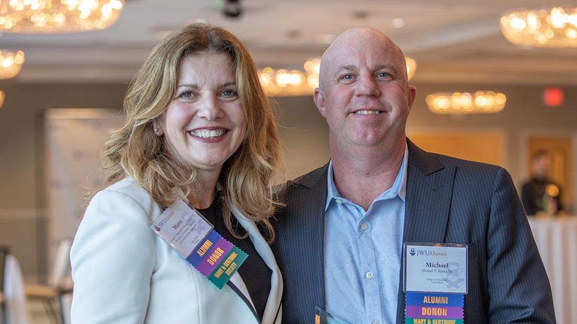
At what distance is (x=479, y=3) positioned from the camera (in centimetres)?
711

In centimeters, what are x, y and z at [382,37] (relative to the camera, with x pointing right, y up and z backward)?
(28, 37, -216)

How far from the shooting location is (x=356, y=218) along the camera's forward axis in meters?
2.11

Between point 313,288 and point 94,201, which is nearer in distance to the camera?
point 94,201

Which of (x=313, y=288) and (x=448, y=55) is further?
(x=448, y=55)

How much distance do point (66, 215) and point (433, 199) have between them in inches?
385

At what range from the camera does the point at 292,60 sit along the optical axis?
37.7 feet

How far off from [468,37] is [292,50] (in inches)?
122

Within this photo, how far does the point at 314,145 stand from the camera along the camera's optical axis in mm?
12906

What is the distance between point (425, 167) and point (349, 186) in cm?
23

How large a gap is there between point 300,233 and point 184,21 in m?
7.20

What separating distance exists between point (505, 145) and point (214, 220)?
12.2 metres

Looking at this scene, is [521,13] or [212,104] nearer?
[212,104]

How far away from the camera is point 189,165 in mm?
1958

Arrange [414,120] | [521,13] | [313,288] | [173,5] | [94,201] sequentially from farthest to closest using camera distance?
[414,120], [173,5], [521,13], [313,288], [94,201]

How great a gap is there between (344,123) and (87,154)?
9.75 metres

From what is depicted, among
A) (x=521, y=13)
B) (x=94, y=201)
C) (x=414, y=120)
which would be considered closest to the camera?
(x=94, y=201)

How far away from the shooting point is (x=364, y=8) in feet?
27.0

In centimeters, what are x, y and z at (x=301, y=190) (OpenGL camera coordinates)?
(4, -9, -225)

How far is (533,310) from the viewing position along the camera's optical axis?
1.88 meters

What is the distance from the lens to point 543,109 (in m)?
13.8

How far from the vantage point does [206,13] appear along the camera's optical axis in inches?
332

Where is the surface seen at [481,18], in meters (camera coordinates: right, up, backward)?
(2.34, 1.75, -8.83)
